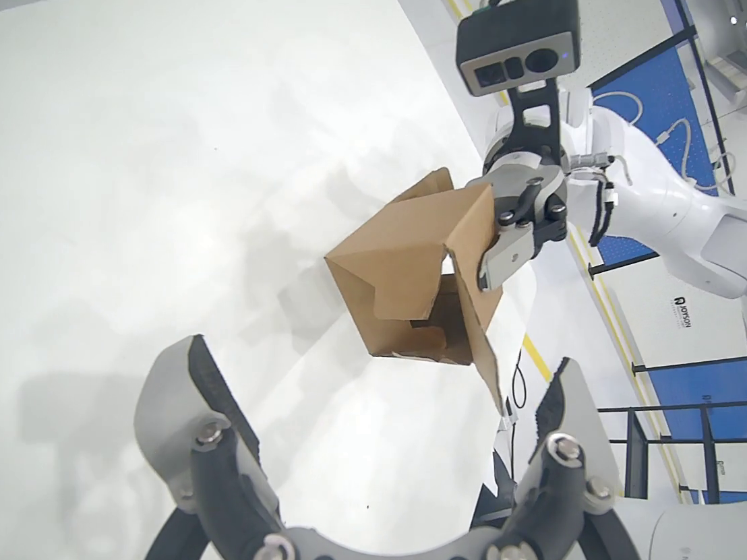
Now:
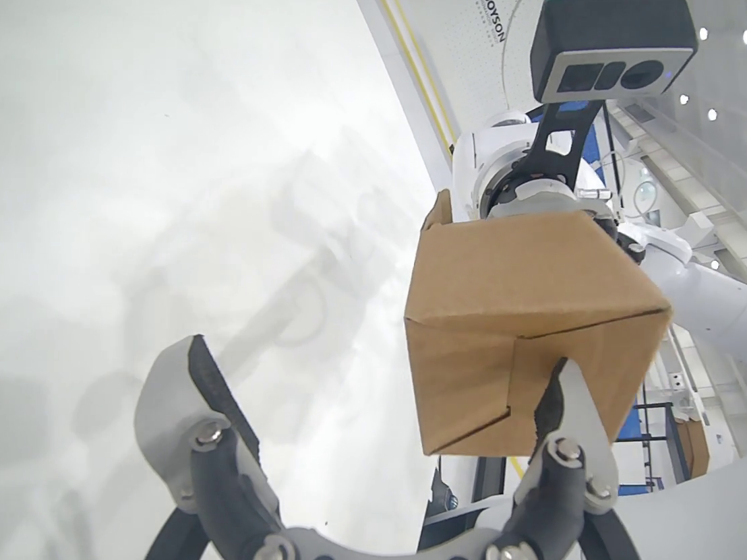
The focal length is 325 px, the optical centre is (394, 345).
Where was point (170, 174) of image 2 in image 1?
[224, 200]
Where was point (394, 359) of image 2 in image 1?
hidden
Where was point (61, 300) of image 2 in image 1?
[139, 315]
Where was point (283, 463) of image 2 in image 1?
[328, 450]
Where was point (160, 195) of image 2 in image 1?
[215, 220]
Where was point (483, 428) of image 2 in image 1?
moved
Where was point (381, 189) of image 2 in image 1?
hidden
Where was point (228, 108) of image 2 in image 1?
[272, 131]
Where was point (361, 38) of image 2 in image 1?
[405, 32]
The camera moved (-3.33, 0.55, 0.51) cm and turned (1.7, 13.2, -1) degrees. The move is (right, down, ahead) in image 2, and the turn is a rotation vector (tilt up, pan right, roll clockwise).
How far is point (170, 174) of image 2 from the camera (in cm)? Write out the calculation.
Same point in image 1: (224, 200)
Lens distortion: too large to triangulate
Depth by eye ~ 20.0 cm
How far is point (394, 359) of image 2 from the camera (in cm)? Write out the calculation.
Same point in image 1: hidden, so can't triangulate
Depth by eye ~ 40.7 cm
